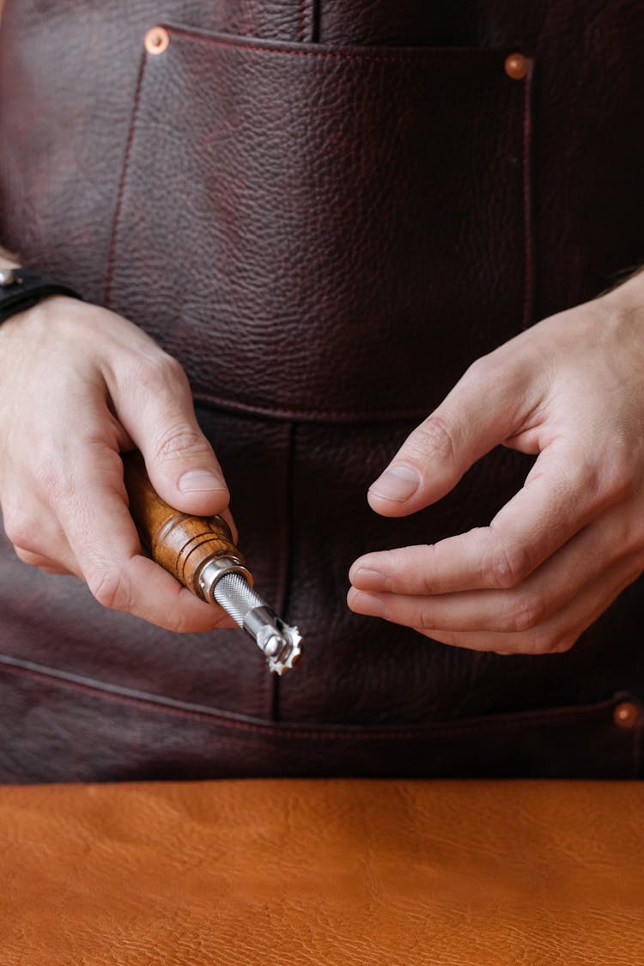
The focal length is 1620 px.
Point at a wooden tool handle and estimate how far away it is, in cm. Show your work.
Pixel: (175, 530)
Edges: (123, 454), (206, 562)
Span in the image = sqrt((206 - 123)^2 + (562 - 454)^2) = 136 px
Physical span: about 5.4 cm
Distance from the camera = focal length * physical span / span in the image = 1620 * 5.4 / 136 = 64.3 cm
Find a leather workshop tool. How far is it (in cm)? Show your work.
Pixel: (208, 565)
Edges: (123, 457), (294, 662)
Span in the image = sqrt((294 - 123)^2 + (662 - 457)^2) = 267 px
Physical span: about 10.3 cm
Distance from the camera = focal length * physical span / span in the image = 1620 * 10.3 / 267 = 62.5 cm
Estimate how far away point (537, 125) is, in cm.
76.7
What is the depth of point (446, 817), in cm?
73.0
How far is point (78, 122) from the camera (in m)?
0.807
